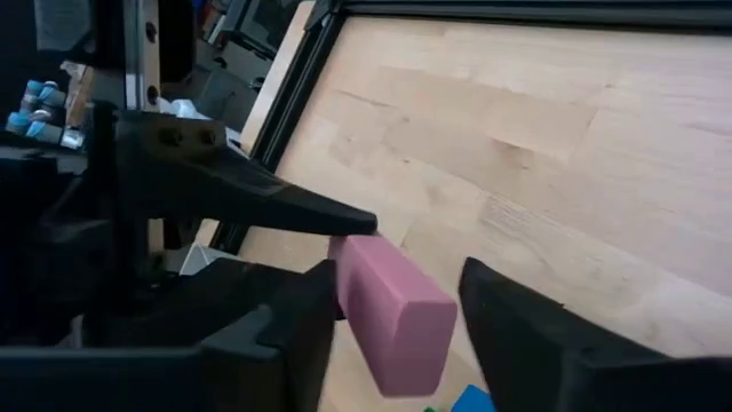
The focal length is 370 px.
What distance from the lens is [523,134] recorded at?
1.101ft

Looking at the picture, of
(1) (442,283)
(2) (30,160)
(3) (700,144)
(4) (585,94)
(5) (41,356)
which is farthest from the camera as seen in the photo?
(1) (442,283)

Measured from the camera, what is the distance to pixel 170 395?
35mm

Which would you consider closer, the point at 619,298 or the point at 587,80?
the point at 619,298

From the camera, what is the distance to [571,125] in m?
0.31

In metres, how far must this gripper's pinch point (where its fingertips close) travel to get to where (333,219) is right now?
0.03

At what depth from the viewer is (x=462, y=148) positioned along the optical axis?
1.241 ft

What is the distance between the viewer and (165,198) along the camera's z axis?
11.3 centimetres

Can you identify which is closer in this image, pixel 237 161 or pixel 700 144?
pixel 237 161

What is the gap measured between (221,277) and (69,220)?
5.4cm

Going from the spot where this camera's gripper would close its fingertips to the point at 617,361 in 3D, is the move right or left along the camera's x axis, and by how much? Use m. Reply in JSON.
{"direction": "right", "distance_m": 0.026}

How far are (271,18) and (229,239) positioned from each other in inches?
78.48

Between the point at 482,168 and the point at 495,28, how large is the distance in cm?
15.6

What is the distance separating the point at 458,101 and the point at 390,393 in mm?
361

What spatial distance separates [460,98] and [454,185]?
98 mm

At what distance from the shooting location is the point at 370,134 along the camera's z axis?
48.4 centimetres

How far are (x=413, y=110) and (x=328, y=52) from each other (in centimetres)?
24.5

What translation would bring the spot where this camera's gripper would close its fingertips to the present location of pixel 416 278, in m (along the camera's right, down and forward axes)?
(0.002, 0.000, -0.015)

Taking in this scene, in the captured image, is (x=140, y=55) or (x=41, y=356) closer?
(x=41, y=356)

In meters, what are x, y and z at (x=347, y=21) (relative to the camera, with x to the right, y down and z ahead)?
(-0.034, -0.301, 0.595)

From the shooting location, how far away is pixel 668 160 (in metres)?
0.26

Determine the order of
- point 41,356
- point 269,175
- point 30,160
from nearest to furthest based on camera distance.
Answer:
point 41,356, point 30,160, point 269,175

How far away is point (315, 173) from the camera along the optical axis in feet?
1.80

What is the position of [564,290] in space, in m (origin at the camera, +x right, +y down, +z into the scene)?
(0.150, 0.064, 0.281)

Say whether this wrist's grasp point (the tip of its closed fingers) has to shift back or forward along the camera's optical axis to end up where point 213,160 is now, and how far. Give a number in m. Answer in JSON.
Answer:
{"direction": "forward", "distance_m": 0.028}

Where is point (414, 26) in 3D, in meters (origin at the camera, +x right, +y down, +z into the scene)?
(0.060, -0.233, 0.475)

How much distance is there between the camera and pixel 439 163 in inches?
15.49
